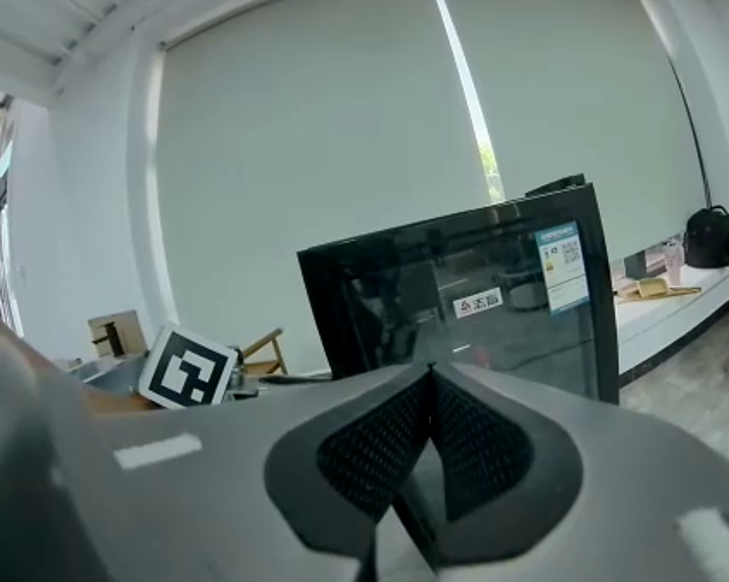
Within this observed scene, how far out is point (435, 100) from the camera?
1014 mm

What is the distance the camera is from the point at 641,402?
2.870ft

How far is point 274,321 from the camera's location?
137.0 centimetres

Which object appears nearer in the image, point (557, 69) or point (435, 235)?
point (435, 235)

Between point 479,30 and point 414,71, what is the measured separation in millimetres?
491

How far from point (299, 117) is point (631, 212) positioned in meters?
1.94

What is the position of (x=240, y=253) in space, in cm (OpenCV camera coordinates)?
(-63.5, -16.9, 132.5)

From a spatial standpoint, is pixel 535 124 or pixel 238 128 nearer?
pixel 535 124

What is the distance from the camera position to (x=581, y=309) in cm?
28.4

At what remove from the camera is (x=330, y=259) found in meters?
0.31

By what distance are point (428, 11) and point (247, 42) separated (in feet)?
3.48

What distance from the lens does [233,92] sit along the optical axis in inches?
45.89

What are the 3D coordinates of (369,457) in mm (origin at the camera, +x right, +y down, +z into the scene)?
(0, 54, 83)

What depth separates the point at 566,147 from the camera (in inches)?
37.29

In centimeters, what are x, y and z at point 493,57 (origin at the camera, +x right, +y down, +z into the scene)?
(61.5, -121.3, 90.4)

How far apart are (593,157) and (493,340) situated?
143.9 centimetres

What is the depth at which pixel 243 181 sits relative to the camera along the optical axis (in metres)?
1.25

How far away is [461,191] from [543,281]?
95.2 centimetres

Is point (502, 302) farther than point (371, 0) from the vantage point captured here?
No

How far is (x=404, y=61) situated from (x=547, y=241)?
1304 millimetres

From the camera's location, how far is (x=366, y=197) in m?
1.17
